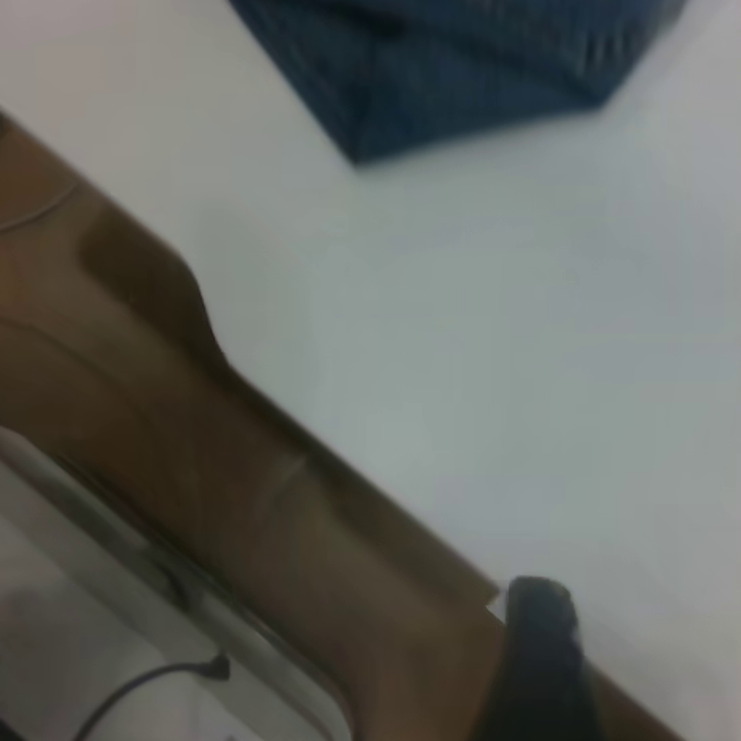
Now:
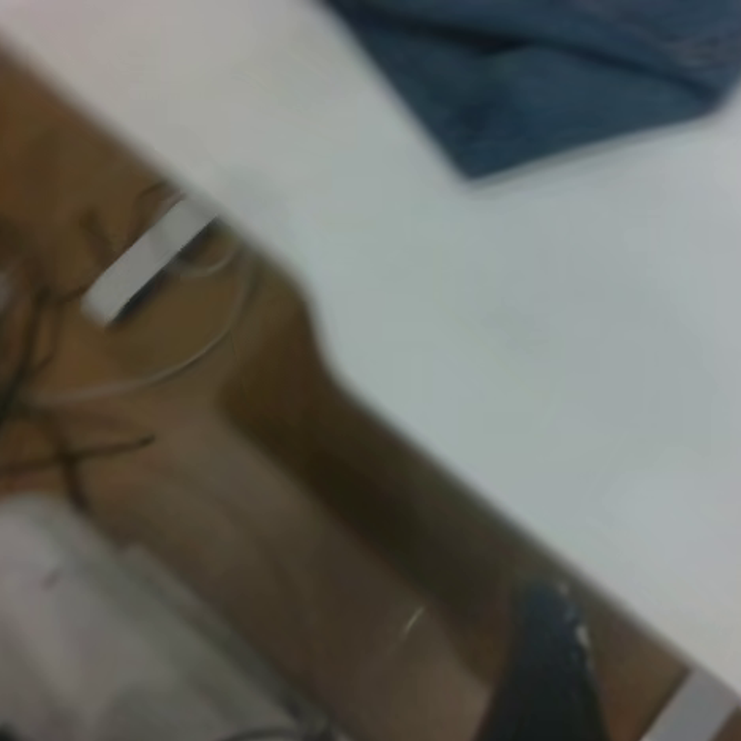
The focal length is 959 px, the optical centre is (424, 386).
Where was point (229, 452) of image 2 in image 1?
[89, 311]
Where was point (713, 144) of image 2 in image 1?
[592, 143]
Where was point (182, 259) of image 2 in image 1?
hidden
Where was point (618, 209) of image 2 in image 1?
[499, 206]
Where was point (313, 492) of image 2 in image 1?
[179, 354]
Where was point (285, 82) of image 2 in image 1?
[158, 36]
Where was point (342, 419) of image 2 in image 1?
hidden
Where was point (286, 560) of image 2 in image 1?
[152, 422]
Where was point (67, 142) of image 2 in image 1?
out of view
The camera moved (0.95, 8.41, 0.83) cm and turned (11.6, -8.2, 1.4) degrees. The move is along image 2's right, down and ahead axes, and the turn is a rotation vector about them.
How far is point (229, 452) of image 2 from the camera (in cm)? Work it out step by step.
Same point in image 1: (89, 311)
Lens distortion: small
Without the rotation = (89, 311) rotated by (-11.6, 8.2, -1.4) degrees = (236, 512)
Parallax in y = 512 − 452 = 60 px
Pixels from centre = 512 − 386 = 126 px
Depth = (focal length × move down − pixels from centre × move ahead) ÷ parallax = (959 × 8.41 − 126 × 0.83) ÷ 60 = (8065.19 − 104.58) ÷ 60 = 7960.61 ÷ 60 = 132.7 cm
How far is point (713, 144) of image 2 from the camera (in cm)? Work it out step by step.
Same point in image 1: (592, 143)
Lens distortion: small
Without the rotation = (592, 143) rotated by (-11.6, 8.2, -1.4) degrees = (727, 332)
Parallax in y = 332 − 144 = 188 px
Pixels from centre = 332 − 386 = -54 px
Depth = (focal length × move down − pixels from centre × move ahead) ÷ parallax = (959 × 8.41 − (-54) × 0.83) ÷ 188 = (8065.19 − (-44.82)) ÷ 188 = 8110.01 ÷ 188 = 43.1 cm
